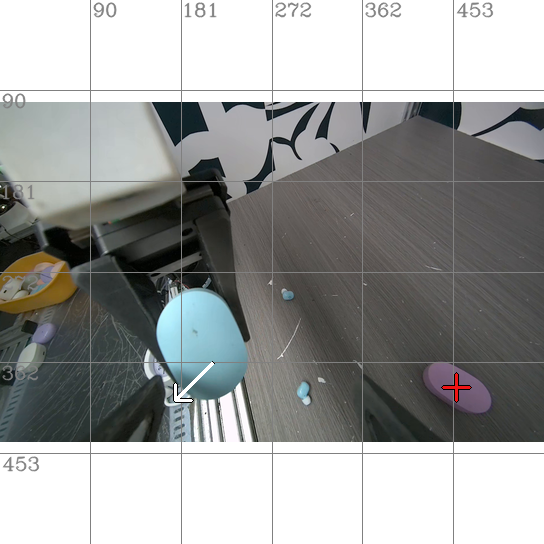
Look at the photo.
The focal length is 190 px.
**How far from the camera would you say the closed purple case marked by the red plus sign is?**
About 240 mm.

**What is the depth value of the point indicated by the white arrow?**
About 311 mm.

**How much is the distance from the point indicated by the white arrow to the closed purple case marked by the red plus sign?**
About 394 mm.

